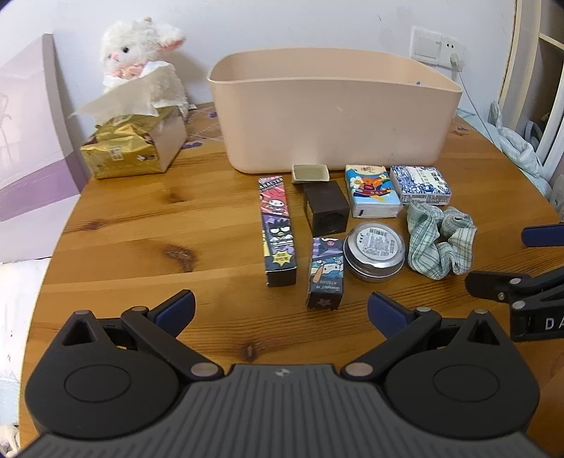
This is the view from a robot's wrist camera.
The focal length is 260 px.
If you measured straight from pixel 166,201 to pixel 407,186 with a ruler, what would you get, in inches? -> The distance is about 10.5 inches.
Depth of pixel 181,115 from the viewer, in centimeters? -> About 35.7 centimeters.
